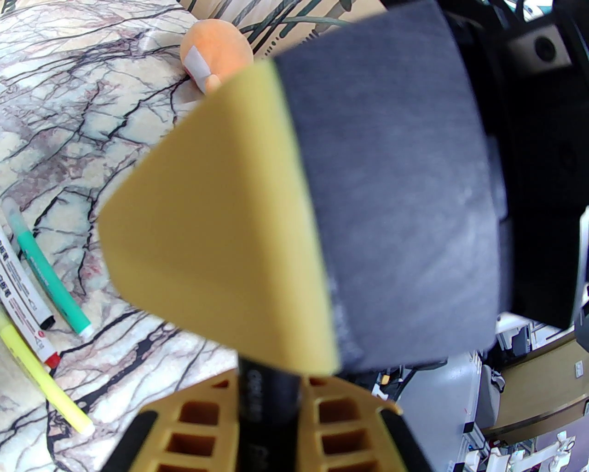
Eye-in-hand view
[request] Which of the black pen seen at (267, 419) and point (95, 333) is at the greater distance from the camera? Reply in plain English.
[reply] Point (95, 333) sits farther back.
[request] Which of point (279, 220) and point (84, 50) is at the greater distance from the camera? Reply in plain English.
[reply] Point (84, 50) sits farther back.
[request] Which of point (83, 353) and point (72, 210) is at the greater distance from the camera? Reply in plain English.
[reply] Point (72, 210) sits farther back.
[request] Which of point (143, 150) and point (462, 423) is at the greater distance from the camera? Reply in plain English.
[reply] Point (462, 423) sits farther back.
